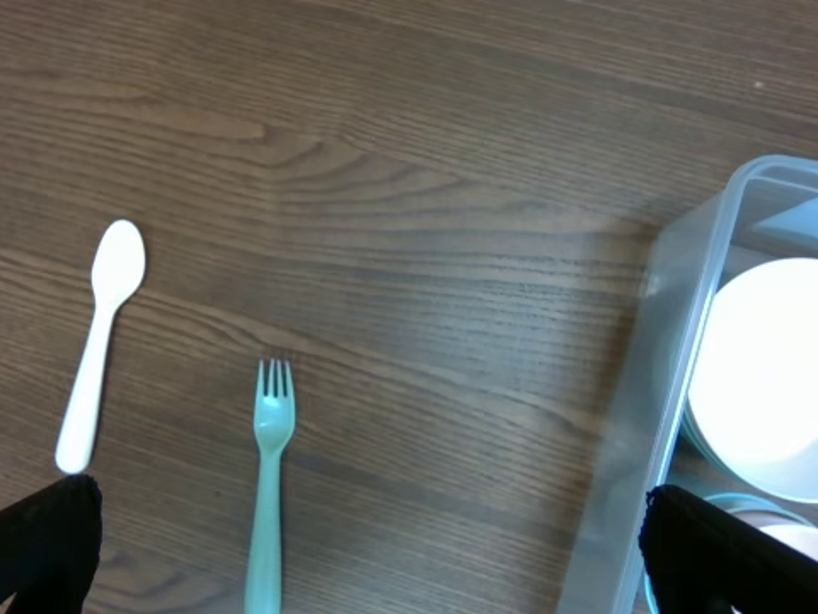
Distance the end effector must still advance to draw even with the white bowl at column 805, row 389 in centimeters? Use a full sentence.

The forward offset of the white bowl at column 805, row 389 from the gripper's fingertips along the approach axis is 18.6 centimeters.

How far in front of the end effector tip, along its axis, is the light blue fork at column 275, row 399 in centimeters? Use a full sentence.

Only counting the approach direction, the light blue fork at column 275, row 399 is forward of the fingertip plane by 20.9 centimeters.

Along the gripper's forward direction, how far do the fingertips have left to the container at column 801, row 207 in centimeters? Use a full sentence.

The container at column 801, row 207 lies ahead of the gripper tips, along the gripper axis, by 19.8 centimeters.

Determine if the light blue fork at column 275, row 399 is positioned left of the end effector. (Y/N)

Y

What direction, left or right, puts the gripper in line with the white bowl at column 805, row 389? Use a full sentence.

To line up with the white bowl at column 805, row 389, the gripper must shift right.

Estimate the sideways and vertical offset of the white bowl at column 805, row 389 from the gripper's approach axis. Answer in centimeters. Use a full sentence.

Aligning the claw with the white bowl at column 805, row 389 in the gripper's own frame takes 24.0 centimeters right and 10.4 centimeters down.

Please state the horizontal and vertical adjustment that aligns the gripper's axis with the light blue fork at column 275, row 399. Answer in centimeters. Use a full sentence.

The alignment correction needed for the light blue fork at column 275, row 399 in the gripper frame is 6.2 centimeters left and 12.7 centimeters down.

